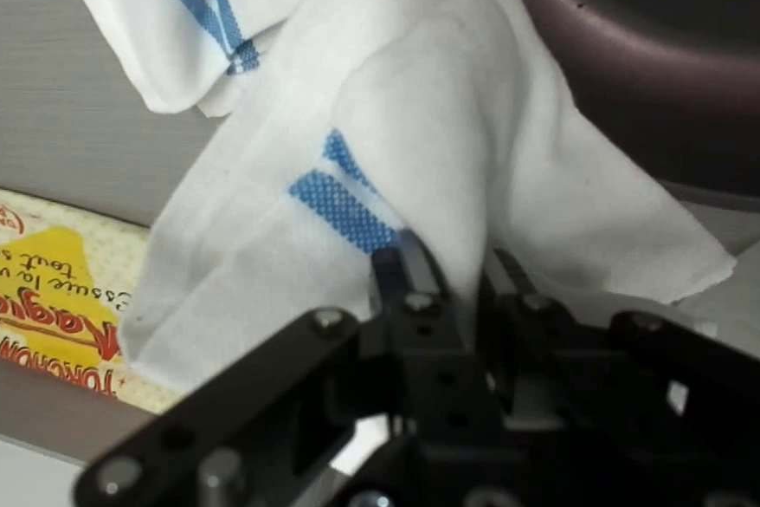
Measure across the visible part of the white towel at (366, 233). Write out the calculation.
True span ≈ 13.6 cm
Opposite edges: (166, 386), (564, 83)
Span in the image = √((564 − 166)² + (386 − 83)²) = 500 px
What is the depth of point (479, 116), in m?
0.156
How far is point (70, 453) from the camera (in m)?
0.645
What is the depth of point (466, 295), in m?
0.149
